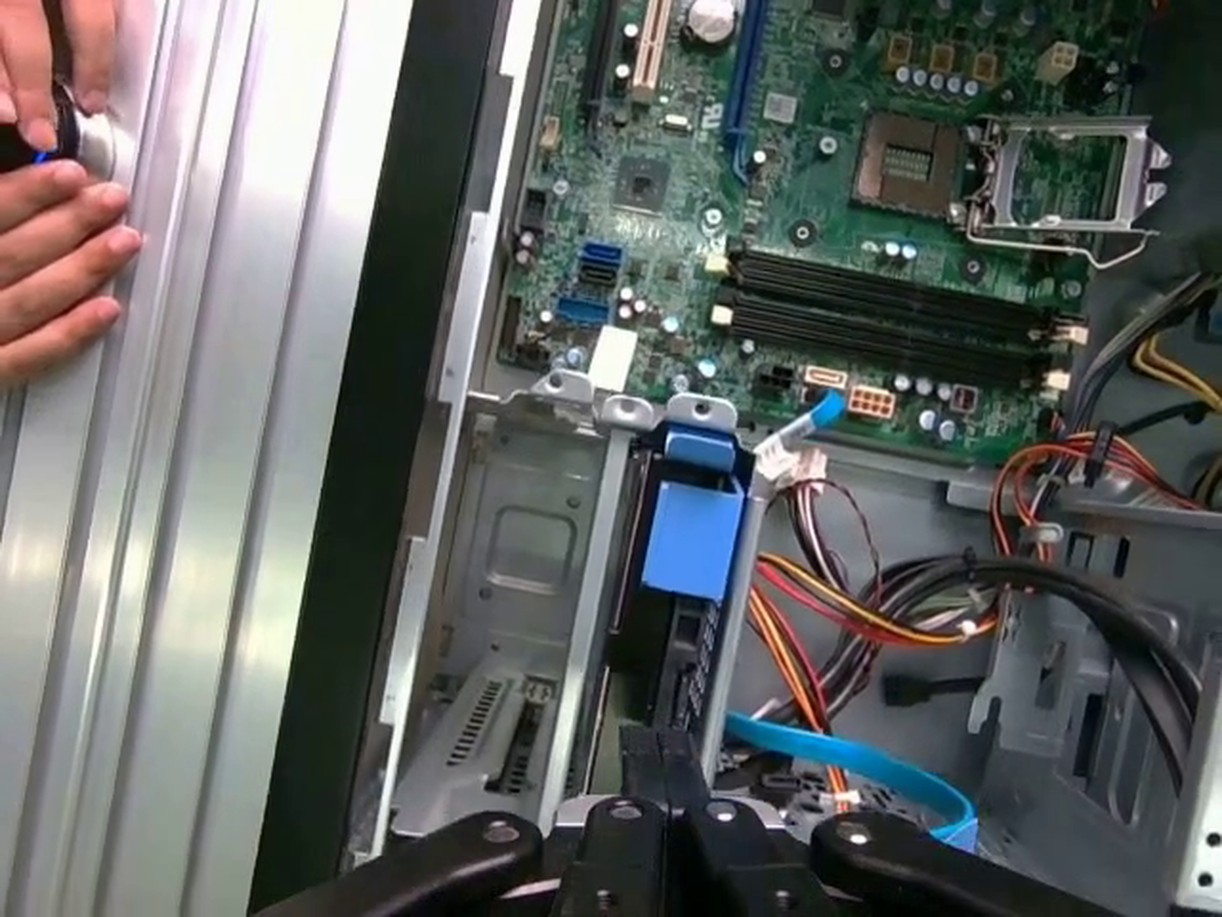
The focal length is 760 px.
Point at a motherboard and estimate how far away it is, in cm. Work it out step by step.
Pixel: (791, 199)
Edge pixels: (514, 232), (1140, 232)
Size in pixels = 1140 - 514 = 626 px
Actual size: about 25.4 cm
Depth = focal length * actual size / size in pixels = 760 * 25.4 / 626 = 30.8 cm
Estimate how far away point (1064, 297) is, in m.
0.325
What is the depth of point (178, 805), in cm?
35.0
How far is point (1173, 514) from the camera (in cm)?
24.3
